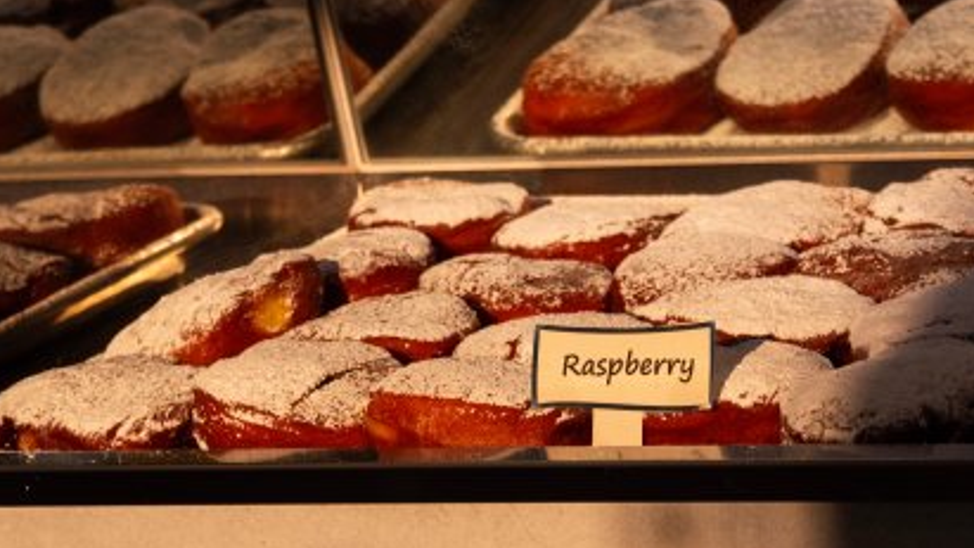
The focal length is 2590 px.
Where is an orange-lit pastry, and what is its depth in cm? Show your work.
Position in the image: (766, 309)
Endpoints: (638, 307), (866, 309)
Apparent span = sqrt((866 - 638)**2 + (309 - 307)**2) = 228 px
Real span ~ 9.7 cm
Distance from the camera = focal length * real span / apparent span = 2590 * 9.7 / 228 = 110.2 cm
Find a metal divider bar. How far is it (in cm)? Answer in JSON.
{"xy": [321, 8], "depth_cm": 138.4}
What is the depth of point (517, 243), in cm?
120.9
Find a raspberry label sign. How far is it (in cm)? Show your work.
Position in the image: (624, 373)
Endpoints: (534, 376), (712, 371)
Apparent span = sqrt((712 - 534)**2 + (376 - 371)**2) = 178 px
Real span ~ 6.9 cm
Distance from the camera = focal length * real span / apparent span = 2590 * 6.9 / 178 = 100.4 cm
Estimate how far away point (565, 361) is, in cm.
101.3
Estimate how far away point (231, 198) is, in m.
1.33
